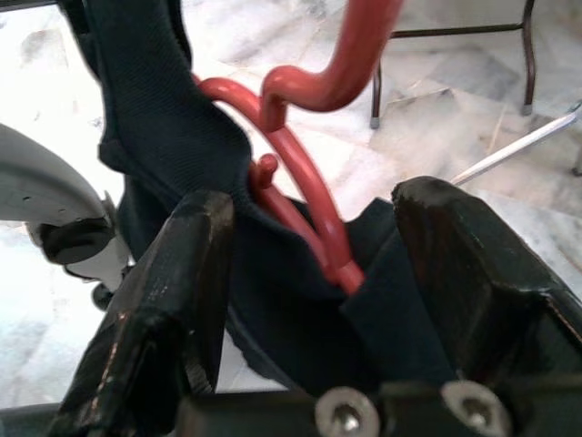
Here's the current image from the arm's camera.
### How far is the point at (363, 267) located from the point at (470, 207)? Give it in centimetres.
approximately 4.4 cm

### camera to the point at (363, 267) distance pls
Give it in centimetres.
approximately 11.0 cm

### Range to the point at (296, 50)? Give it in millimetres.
approximately 1101 mm

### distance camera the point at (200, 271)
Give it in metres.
approximately 0.062 m

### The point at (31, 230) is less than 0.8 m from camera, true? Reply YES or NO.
YES

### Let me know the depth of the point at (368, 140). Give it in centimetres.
approximately 98.3 cm

